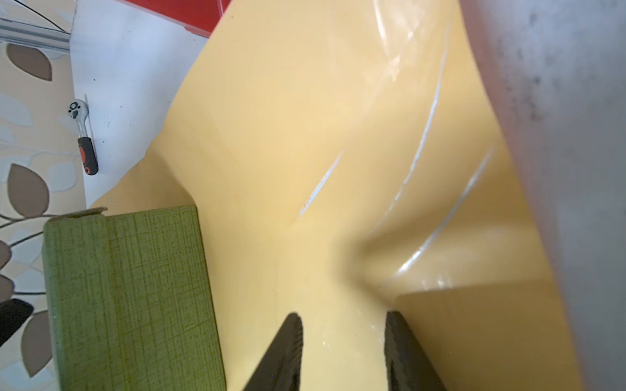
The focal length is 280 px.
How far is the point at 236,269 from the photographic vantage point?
17.8cm

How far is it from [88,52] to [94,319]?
53.8 centimetres

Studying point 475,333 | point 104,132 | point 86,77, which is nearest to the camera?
point 475,333

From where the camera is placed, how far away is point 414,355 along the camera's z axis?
0.246 ft

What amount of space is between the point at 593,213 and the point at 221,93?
155mm

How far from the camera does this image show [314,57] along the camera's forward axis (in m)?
0.097

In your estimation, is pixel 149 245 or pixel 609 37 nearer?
pixel 609 37

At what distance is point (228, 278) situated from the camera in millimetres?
187

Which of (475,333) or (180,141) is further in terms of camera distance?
(180,141)

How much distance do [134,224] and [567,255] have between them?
0.676 ft

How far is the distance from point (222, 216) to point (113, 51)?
340mm

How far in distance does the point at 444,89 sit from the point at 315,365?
0.124m

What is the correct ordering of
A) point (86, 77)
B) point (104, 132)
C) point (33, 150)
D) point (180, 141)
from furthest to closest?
point (33, 150), point (86, 77), point (104, 132), point (180, 141)

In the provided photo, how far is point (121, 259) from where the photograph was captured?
17.6 cm

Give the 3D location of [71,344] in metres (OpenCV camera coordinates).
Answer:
(-0.119, 0.069, 0.160)

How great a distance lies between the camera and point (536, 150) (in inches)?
2.39

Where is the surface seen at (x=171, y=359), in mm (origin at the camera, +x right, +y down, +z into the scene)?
(-84, 92, 187)

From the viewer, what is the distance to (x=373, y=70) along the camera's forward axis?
79 millimetres

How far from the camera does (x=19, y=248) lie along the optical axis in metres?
0.664

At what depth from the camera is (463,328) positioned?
82 mm

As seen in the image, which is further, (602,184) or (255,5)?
(255,5)

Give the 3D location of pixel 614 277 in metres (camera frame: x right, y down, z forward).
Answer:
(0.067, 0.017, 0.055)

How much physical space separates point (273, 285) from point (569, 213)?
4.94 inches
